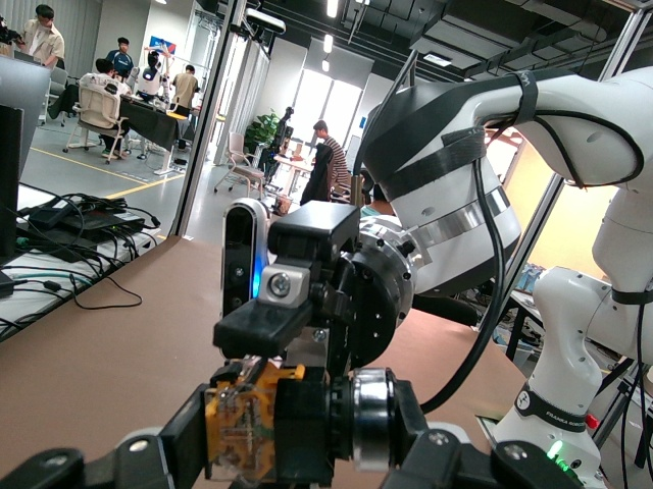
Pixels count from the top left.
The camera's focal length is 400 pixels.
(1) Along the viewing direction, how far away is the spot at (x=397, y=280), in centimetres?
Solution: 30.3
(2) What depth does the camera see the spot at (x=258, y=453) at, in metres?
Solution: 0.128
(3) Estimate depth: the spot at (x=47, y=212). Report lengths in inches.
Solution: 41.0
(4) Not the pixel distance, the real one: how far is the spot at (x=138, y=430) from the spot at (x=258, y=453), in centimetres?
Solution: 55.8
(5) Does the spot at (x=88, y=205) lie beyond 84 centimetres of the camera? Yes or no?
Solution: Yes.
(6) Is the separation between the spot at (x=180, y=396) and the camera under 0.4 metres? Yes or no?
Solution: No.
